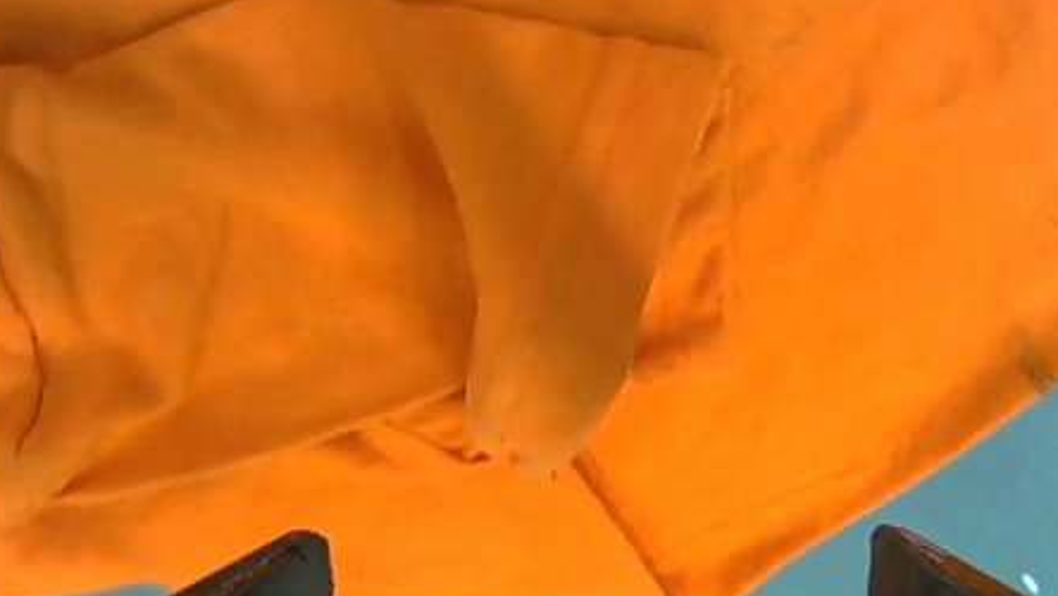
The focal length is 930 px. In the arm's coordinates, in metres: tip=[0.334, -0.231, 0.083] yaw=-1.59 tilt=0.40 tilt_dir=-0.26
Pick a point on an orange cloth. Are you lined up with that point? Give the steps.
Orange cloth: at (859, 139)
Where the gripper would land: (578, 451)
Gap right in the image ≈ 0.057 m
Gap up in the image ≈ 0.053 m
Image right, in the arm's axes = (cos(yaw), sin(yaw)) = (cos(-1.59), sin(-1.59)) = (-0.019, -1.000)
Image up, in the arm's axes = (-sin(yaw), cos(yaw)) = (1.000, -0.019)
Move = gap right × image right + gap up × image up = 0.057 × (-0.019, -1.000) + 0.053 × (1.000, -0.019) = (0.052, -0.058) m
New position = tip + move = (0.334, -0.231) + (0.052, -0.058) = (0.386, -0.289) m
Length of the move = √(0.052² + (-0.058)²) = 0.078 m
Lined up (within 0.02 m)? 0.078 ≥ 0.02, so no
